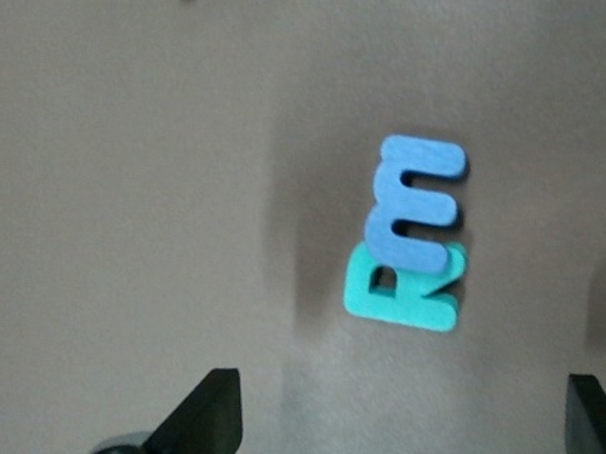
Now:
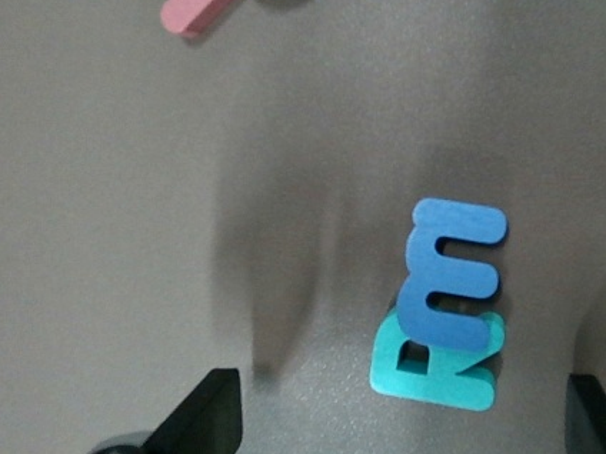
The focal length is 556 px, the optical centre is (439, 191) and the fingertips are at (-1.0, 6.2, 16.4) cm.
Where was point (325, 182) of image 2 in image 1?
[304, 123]
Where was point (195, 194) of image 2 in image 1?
[190, 136]
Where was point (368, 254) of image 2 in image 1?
[342, 188]
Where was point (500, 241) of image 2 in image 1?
[461, 175]
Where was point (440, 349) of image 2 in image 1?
[407, 274]
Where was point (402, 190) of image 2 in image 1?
[372, 129]
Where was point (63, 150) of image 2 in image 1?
[74, 97]
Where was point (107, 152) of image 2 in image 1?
[113, 97]
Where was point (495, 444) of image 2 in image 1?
[459, 364]
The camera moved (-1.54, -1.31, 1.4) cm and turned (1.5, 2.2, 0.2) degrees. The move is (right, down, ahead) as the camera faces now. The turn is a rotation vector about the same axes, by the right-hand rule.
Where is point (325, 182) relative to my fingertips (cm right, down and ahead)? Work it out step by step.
Match in image 1: (304, 123)
Lens distortion: small
With the camera's turn undone = (304, 123) rotated by (-1.5, -2.2, -0.2) degrees = (281, 138)
Shift in x = 281 - 325 = -44 px
Pixels from centre = 281 - 439 = -158 px
Depth = (focal length × move right - pixels from centre × move ahead) / shift = (556 × (-1.54) - (-158) × 1.4) / (-44) = (-856.24 - (-221.2)) / (-44) = -635.04 / (-44) = 14.4 cm
Right of the camera = (x - centre x) × depth / focal length = (325 - 439) × 14.4 / 556 = -3.0 cm
Down from the camera = (y - centre y) × depth / focal length = (182 - 191) × 14.4 / 556 = -0.2 cm
Offset = (right, down, depth) - fingertips = (-3.0, -0.2, 14.4) - (-1.0, 6.2, 16.4) = (-2.0, -6.4, -2.0) cm
Would the fingertips close on that exact spot? no
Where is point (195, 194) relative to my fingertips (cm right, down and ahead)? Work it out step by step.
Match in image 1: (190, 136)
Lens distortion: small
With the camera's turn undone = (190, 136) rotated by (-1.5, -2.2, -0.2) degrees = (164, 151)
Shift in y = 151 - 194 = -43 px
Pixels from centre = 151 - 191 = -40 px
Depth = (focal length × move down - pixels from centre × move ahead) / shift = (556 × (-1.31) - (-40) × 1.4) / (-43) = (-728.36 - (-56)) / (-43) = -672.36 / (-43) = 15.6 cm
Right of the camera = (x - centre x) × depth / focal length = (195 - 439) × 15.6 / 556 = -6.8 cm
Down from the camera = (y - centre y) × depth / focal length = (194 - 191) × 15.6 / 556 = 0.1 cm
Offset = (right, down, depth) - fingertips = (-6.8, 0.1, 15.6) - (-1.0, 6.2, 16.4) = (-5.8, -6.1, -0.8) cm
Would the fingertips close on that exact spot? no
